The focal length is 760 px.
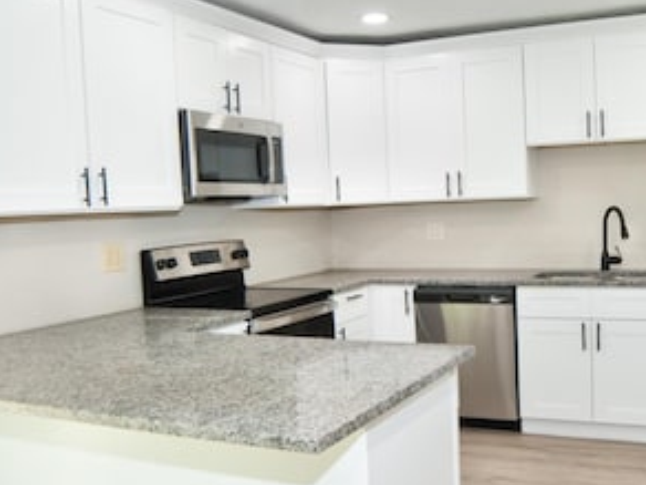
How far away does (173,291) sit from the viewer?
385 centimetres

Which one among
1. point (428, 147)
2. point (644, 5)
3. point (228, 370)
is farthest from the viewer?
point (428, 147)

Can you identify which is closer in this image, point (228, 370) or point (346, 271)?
point (228, 370)

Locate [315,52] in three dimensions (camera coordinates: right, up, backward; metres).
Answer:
(-0.02, 1.10, -4.63)

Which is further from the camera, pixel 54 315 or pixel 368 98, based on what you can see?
pixel 368 98

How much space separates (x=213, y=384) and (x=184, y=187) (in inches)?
67.5

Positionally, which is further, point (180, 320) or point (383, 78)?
point (383, 78)

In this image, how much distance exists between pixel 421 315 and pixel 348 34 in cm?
174

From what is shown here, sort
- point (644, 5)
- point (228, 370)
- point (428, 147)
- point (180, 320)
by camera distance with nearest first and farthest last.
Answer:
point (228, 370) < point (180, 320) < point (644, 5) < point (428, 147)

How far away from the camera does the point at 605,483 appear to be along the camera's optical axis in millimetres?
3311

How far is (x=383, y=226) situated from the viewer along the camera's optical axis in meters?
5.23

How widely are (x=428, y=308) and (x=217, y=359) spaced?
2.25 m

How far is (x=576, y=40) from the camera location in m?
4.16

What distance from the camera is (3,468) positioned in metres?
2.55

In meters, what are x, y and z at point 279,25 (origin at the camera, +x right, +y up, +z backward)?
(-0.21, 1.20, -4.47)

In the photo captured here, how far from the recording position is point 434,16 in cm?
423

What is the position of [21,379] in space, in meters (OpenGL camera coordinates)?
(-0.81, -0.39, -2.28)

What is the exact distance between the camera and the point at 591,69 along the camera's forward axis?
4.12 meters

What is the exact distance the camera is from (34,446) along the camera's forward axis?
7.92 ft

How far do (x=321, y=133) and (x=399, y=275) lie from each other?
959mm

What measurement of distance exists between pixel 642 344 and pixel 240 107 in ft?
7.88

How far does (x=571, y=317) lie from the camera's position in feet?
13.1

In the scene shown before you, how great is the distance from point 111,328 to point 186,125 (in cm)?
98
